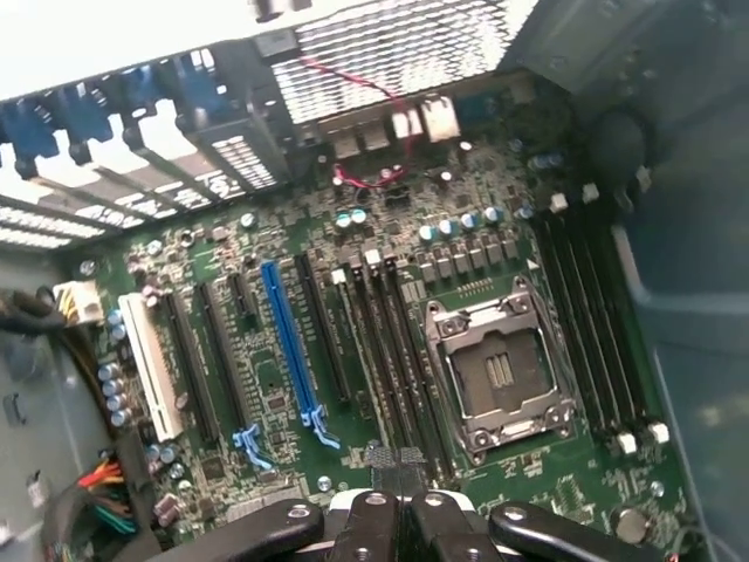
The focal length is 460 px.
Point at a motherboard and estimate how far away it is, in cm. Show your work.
Location: (316, 338)
Endpoints: (145, 445), (630, 306)
Size in pixels = sqrt((630 - 145)**2 + (445 - 306)**2) = 505 px
Physical size ~ 30.9 cm
Distance from the camera = focal length * physical size / size in pixels = 460 * 30.9 / 505 = 28.1 cm
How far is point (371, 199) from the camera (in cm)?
28.4
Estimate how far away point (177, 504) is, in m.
0.276
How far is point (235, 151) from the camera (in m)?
0.202
